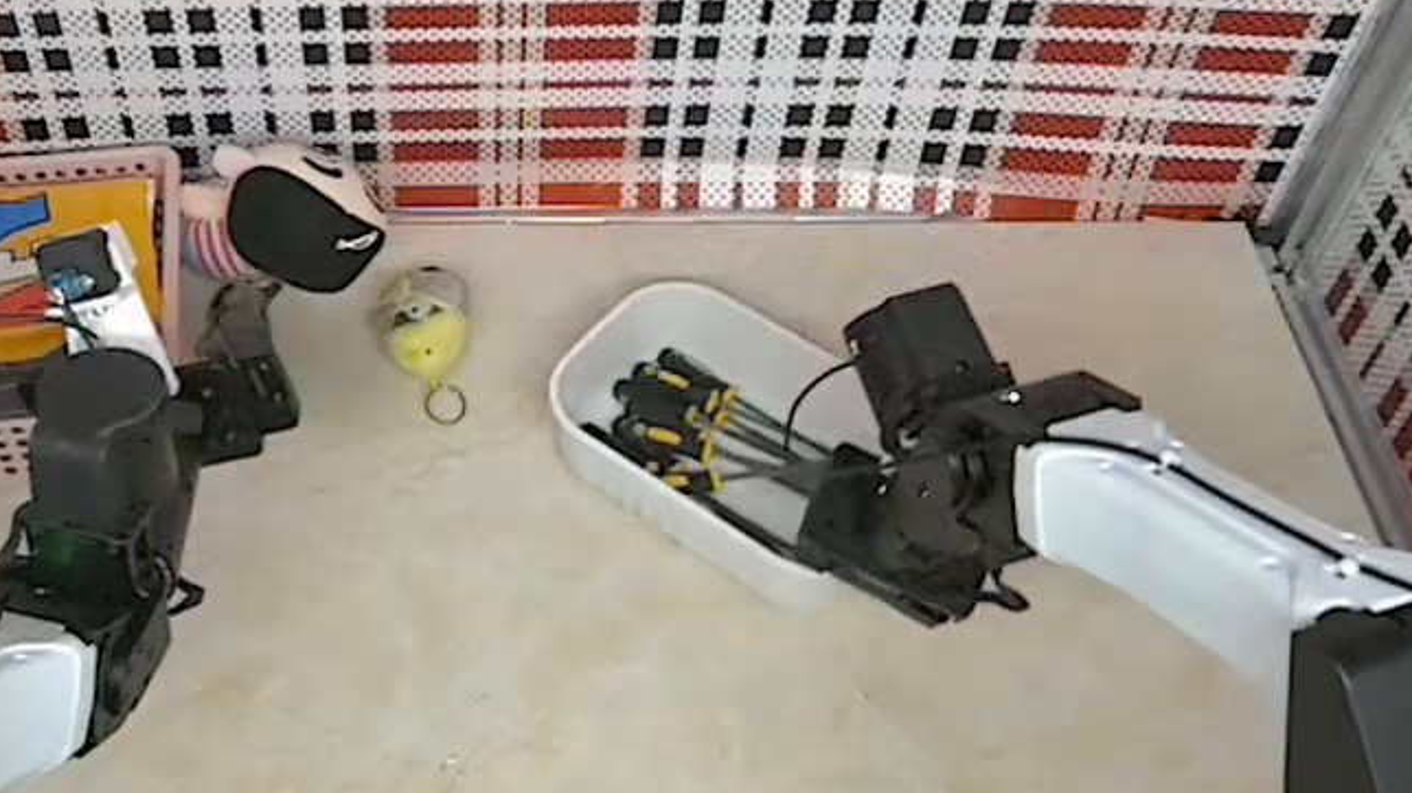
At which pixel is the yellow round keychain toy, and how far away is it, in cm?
(422, 323), 111.7 cm
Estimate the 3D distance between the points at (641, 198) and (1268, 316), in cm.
47.7
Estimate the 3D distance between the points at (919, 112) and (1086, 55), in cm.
12.4
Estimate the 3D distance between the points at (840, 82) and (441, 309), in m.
0.357
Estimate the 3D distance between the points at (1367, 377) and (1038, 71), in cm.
33.5
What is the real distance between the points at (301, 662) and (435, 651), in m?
0.084
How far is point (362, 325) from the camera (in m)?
1.164
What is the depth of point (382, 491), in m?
1.088
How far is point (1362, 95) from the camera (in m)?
1.150
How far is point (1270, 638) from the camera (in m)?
0.559
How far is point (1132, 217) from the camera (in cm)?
127.8
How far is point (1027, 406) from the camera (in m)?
0.712
